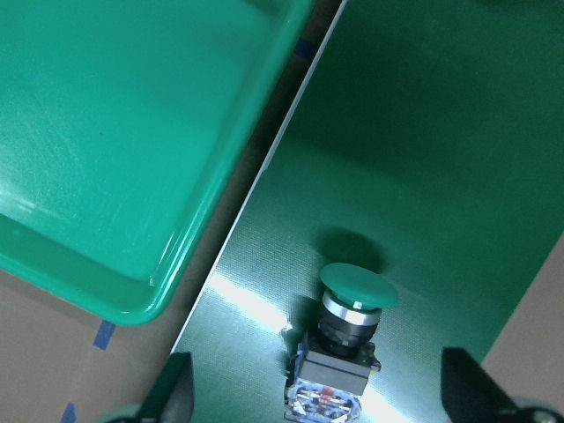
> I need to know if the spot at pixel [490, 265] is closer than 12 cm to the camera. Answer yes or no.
no
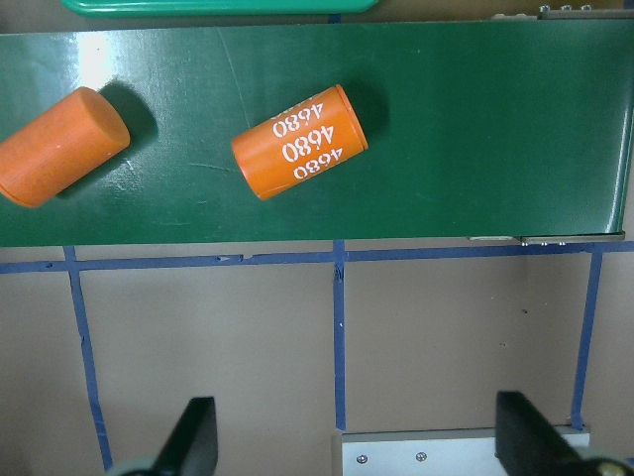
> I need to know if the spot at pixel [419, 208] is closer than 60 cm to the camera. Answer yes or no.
yes
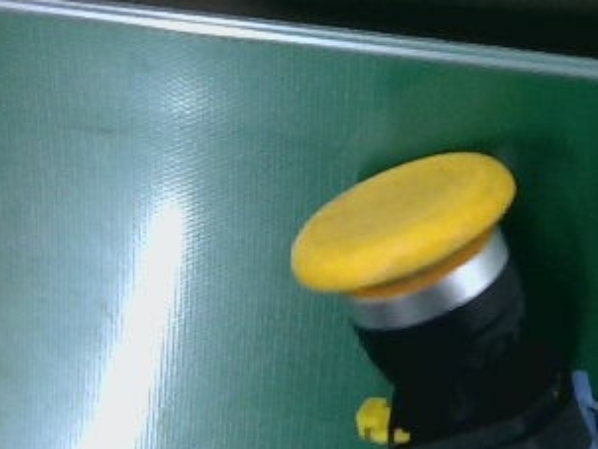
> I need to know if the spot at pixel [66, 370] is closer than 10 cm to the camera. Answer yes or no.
no
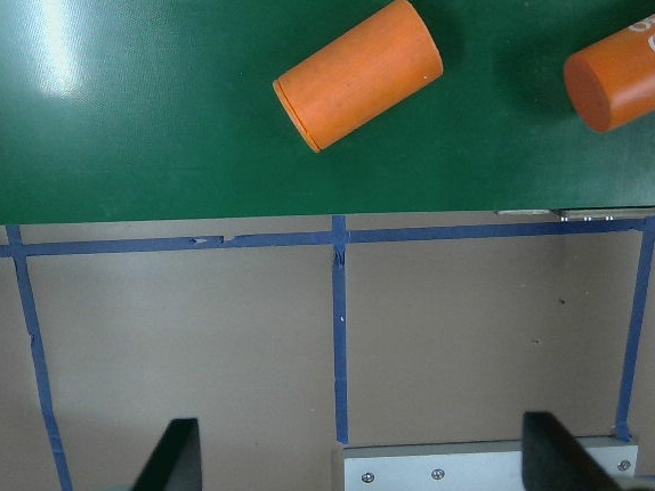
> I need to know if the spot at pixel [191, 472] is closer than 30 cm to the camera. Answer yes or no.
yes
